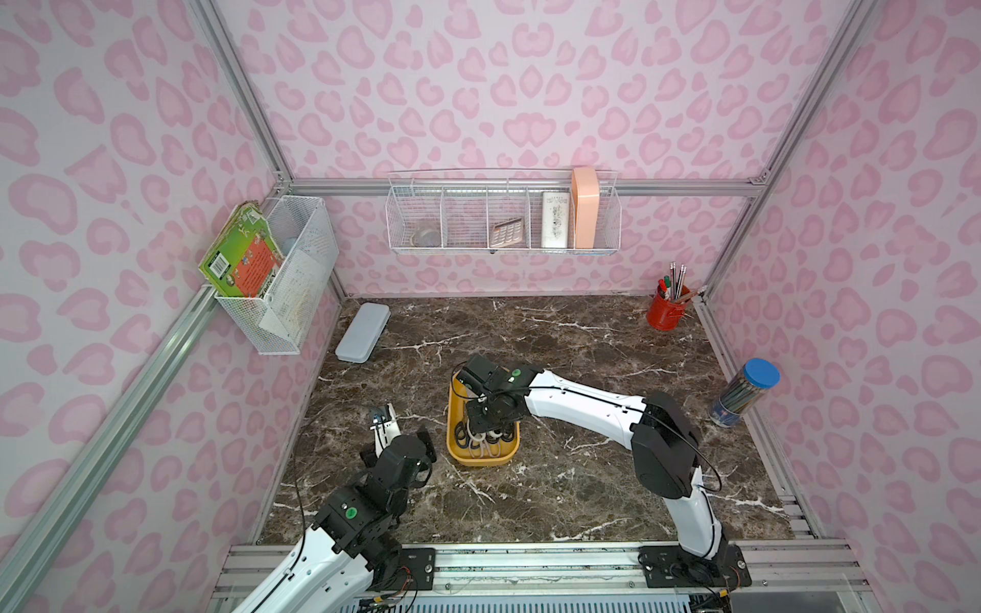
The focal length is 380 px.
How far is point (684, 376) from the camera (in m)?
1.036
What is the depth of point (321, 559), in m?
0.499
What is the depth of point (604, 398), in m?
0.554
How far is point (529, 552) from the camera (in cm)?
78.2
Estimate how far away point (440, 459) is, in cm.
89.6
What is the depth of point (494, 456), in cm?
87.1
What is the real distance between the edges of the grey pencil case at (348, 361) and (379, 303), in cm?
21.3
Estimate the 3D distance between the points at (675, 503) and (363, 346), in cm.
85.7
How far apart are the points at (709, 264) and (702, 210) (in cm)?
20.7
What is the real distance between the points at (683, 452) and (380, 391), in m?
0.758
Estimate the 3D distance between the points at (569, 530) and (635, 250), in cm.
79.0
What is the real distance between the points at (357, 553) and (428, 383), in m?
0.513
